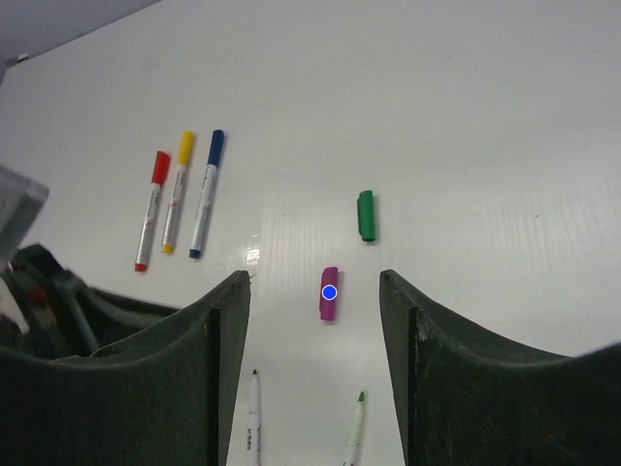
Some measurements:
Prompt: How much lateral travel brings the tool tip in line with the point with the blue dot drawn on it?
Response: right: 1.1 cm

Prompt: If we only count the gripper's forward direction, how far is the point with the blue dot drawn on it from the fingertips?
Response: 7.4 cm

